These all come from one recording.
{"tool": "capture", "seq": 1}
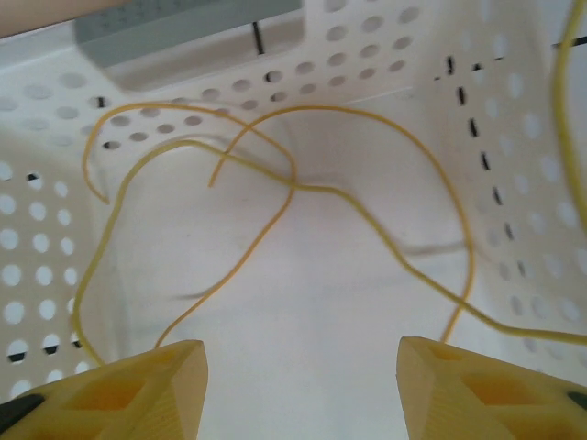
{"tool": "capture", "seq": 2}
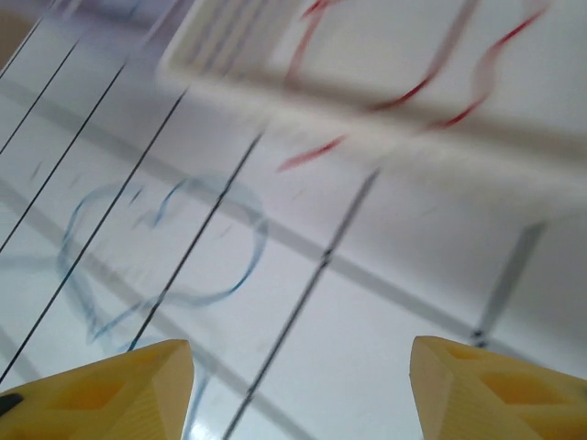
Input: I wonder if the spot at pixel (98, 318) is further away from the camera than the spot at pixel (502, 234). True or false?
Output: true
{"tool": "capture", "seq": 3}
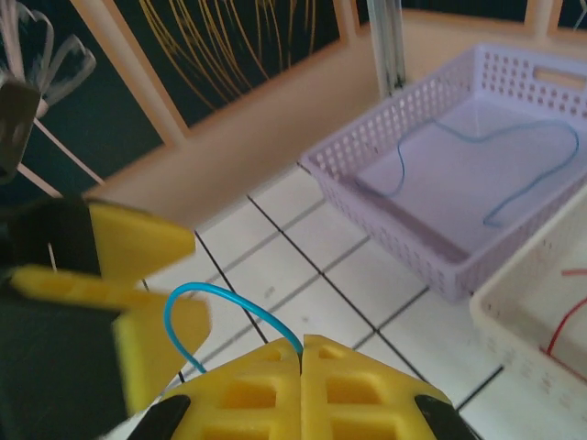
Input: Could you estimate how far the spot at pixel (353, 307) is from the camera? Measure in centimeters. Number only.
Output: 40.2
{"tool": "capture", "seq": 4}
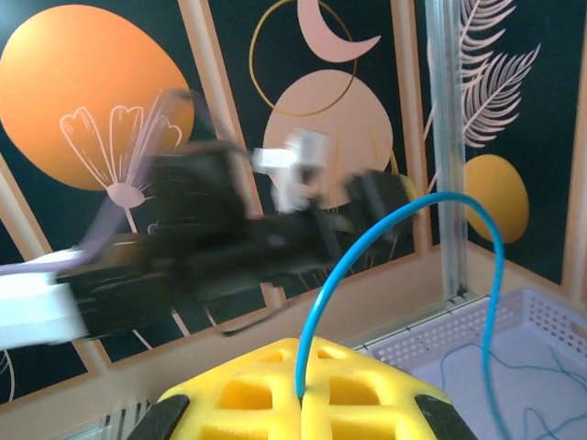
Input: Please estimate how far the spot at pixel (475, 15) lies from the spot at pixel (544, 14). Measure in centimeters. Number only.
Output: 12.3
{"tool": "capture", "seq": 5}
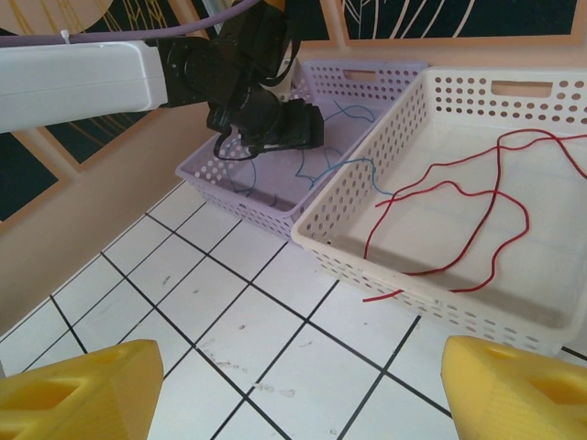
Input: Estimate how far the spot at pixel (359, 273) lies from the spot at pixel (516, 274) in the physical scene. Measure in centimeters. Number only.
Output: 15.3
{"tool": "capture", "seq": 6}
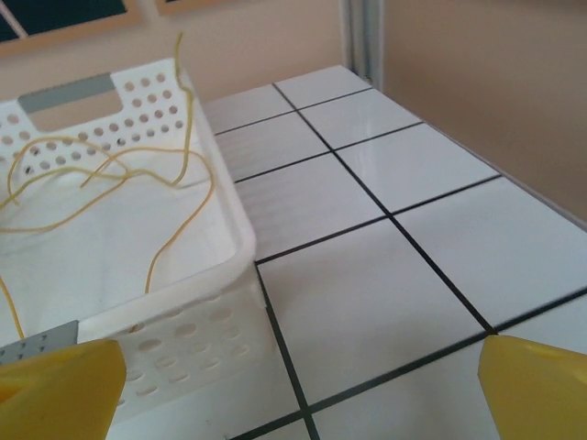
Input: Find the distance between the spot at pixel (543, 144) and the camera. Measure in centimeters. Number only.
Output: 28.7
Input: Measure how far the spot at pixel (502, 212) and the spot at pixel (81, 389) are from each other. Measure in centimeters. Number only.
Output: 24.9
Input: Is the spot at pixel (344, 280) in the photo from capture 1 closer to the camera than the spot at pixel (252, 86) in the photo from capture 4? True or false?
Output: true
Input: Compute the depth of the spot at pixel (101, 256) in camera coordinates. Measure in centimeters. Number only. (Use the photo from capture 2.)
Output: 30.9
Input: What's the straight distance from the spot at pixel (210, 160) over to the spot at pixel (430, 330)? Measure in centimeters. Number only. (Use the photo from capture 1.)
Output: 13.9
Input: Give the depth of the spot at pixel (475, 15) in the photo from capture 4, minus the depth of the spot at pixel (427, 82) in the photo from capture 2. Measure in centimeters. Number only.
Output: 34.3
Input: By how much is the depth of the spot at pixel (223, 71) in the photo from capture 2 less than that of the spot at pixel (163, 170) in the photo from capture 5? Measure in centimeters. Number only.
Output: 46.5
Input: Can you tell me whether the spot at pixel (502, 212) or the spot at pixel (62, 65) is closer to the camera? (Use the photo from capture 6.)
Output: spot at pixel (502, 212)
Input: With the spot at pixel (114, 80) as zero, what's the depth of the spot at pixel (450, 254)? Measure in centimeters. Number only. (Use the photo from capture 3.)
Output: -7.0
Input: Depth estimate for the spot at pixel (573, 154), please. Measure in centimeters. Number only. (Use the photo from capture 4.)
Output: 51.3
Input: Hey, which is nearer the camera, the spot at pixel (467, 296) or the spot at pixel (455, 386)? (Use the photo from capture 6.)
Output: spot at pixel (455, 386)
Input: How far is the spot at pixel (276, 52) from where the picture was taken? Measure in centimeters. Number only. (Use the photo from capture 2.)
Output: 30.3
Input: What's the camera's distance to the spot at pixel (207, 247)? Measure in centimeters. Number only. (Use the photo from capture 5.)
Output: 53.9
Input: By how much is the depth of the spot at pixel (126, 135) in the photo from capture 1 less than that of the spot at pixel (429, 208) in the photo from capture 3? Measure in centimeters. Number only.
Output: 28.7
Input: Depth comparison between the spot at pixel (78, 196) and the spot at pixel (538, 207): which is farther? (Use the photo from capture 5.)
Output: spot at pixel (78, 196)
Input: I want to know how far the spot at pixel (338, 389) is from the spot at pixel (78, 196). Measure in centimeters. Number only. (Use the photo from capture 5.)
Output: 56.0
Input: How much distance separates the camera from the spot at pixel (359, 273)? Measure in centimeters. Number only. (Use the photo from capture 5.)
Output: 36.4
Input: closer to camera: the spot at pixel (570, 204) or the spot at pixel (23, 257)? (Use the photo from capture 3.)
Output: spot at pixel (23, 257)
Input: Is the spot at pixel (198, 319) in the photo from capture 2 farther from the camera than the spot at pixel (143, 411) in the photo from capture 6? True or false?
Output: true
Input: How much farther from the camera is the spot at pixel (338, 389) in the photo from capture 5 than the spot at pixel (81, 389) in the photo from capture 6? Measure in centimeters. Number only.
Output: 26.4
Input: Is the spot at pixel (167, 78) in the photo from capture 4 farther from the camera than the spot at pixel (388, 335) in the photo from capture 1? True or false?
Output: true
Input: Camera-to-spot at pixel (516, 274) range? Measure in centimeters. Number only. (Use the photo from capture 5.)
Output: 35.4
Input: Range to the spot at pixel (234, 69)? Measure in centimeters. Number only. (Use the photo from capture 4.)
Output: 57.9
